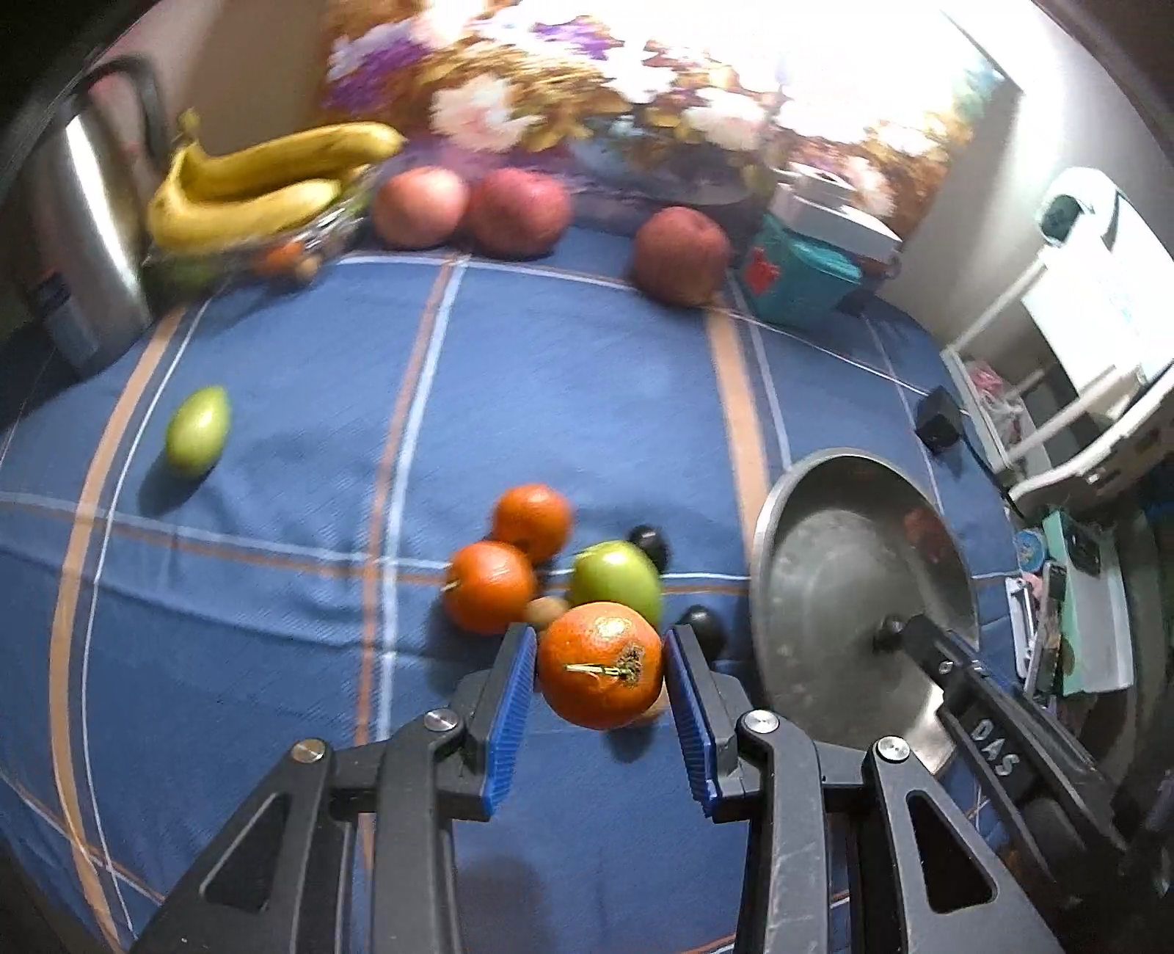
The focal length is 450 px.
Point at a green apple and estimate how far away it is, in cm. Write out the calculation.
Position in the image: (613, 571)
Edge pixels: (574, 566), (660, 590)
Size in pixels = sqrt((660 - 574)**2 + (590 - 566)**2) = 89 px
True size ~ 4.0 cm
Distance = focal length * true size / size in pixels = 450 * 4.0 / 89 = 20.2 cm
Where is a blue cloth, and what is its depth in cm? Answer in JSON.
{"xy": [658, 398], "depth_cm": 27.9}
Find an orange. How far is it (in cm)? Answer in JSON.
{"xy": [601, 664], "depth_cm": 10.8}
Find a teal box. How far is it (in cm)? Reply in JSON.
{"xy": [792, 279], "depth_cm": 31.5}
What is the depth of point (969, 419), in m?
0.438
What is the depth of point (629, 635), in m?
0.114
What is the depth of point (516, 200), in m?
0.263
